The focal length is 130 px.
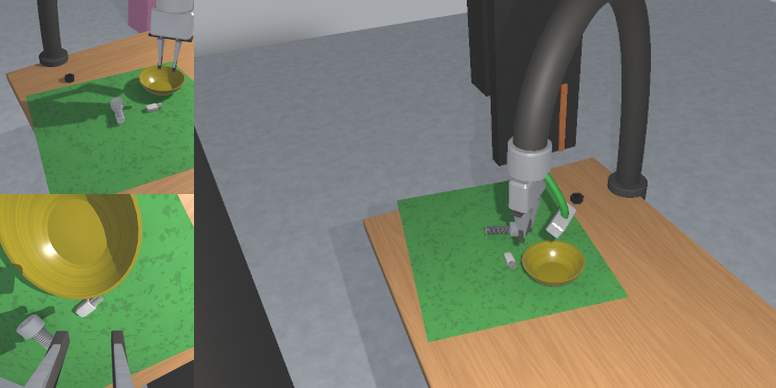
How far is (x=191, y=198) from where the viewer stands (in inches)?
4.42

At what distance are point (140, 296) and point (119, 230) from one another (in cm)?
9.1

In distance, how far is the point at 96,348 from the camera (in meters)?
0.229

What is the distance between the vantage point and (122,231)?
0.117 metres

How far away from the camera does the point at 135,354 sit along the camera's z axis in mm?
231

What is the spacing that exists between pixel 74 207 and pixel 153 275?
11.3cm

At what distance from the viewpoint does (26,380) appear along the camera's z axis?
0.979ft

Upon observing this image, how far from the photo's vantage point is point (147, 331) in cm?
20.0

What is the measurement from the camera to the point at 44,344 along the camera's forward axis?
196 mm

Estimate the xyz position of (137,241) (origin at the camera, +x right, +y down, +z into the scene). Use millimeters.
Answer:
(34, -42, 103)

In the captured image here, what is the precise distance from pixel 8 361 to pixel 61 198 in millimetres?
299

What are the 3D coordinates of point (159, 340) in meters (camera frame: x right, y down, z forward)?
(0.106, 0.084, 0.208)

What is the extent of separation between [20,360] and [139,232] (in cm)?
30.2

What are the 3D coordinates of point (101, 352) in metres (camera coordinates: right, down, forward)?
(0.009, 0.112, 0.234)

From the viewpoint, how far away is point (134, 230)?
0.104m

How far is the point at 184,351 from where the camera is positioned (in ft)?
0.713

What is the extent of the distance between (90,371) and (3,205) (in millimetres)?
289
